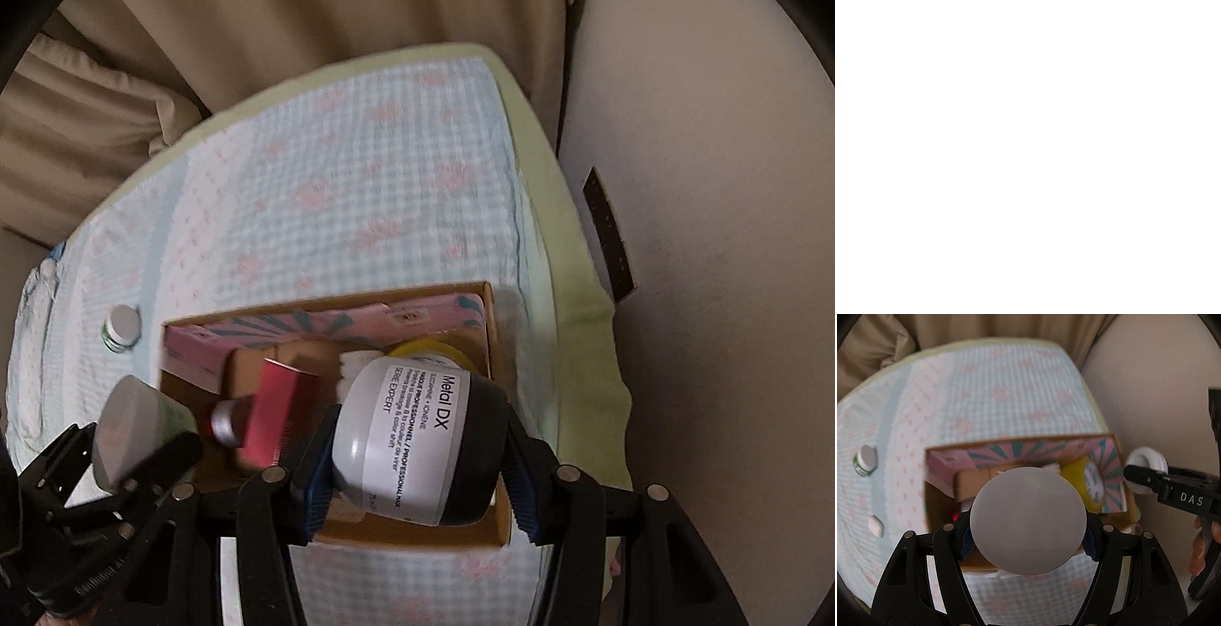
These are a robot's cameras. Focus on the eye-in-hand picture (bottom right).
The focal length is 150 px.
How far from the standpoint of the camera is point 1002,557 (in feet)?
0.21

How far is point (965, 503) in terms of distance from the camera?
234 mm

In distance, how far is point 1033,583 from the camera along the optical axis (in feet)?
0.68

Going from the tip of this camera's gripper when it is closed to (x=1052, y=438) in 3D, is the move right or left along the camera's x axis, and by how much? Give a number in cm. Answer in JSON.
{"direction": "right", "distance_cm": 3.3}

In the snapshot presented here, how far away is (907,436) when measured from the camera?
25.9 centimetres

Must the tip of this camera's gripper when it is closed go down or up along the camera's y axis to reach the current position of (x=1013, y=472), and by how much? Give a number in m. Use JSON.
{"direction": "up", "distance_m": 0.030}

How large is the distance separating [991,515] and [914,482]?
0.882ft

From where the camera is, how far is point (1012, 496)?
8.0 cm

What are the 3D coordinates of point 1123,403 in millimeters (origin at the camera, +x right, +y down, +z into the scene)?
(356, -224, 428)

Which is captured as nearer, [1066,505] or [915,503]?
[1066,505]

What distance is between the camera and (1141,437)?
1.243 feet

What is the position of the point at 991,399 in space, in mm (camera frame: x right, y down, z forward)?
(-82, -148, 308)

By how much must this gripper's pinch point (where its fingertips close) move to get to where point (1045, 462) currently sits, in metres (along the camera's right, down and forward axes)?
(0.033, -0.037, 0.126)

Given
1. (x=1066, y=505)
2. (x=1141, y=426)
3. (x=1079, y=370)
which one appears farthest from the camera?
(x=1079, y=370)

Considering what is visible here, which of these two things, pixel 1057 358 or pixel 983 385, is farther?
pixel 1057 358

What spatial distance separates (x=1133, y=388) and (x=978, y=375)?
50.1 cm

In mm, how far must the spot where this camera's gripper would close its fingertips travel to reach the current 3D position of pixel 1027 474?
53

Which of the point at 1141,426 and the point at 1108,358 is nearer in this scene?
the point at 1141,426

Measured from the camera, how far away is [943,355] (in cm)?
34.3

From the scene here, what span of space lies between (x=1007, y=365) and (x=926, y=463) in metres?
0.34

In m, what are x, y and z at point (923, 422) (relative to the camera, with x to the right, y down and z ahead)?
(-0.242, -0.096, 0.273)

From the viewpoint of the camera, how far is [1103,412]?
0.55 meters

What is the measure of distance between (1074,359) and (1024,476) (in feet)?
2.36

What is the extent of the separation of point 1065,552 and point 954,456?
0.18 meters

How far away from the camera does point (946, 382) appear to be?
0.31 m

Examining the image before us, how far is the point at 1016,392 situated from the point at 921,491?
1.005 feet

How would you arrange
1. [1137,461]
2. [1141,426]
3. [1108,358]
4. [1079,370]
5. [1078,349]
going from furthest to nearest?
[1079,370] → [1078,349] → [1108,358] → [1141,426] → [1137,461]
